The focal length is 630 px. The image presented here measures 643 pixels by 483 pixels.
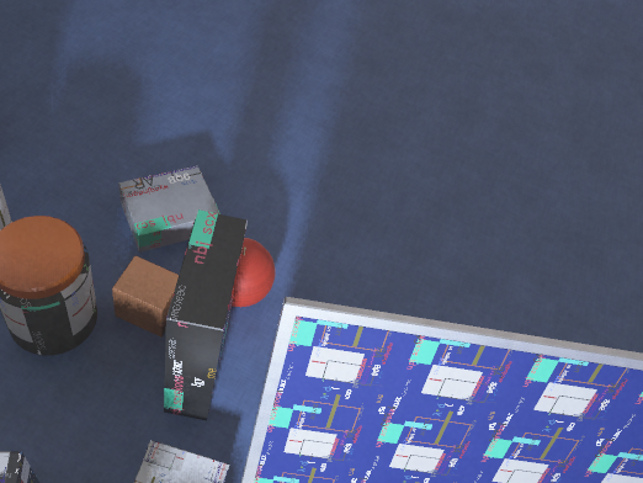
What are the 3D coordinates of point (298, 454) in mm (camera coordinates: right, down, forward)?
(-18, 164, 487)

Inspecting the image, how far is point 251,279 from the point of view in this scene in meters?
0.58

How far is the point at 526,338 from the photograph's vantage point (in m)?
0.43

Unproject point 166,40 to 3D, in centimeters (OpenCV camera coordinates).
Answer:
(-20.9, -27.2, 83.2)

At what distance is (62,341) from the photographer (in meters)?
0.54

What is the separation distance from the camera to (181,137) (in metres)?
0.74

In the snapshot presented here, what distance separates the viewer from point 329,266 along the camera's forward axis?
0.67 m

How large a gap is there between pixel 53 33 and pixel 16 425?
0.52 metres

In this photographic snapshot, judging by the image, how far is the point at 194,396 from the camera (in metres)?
0.51

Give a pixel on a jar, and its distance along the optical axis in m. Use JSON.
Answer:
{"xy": [42, 284], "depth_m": 0.467}

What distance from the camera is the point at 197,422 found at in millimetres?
549

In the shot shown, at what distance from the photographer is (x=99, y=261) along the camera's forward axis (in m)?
0.62
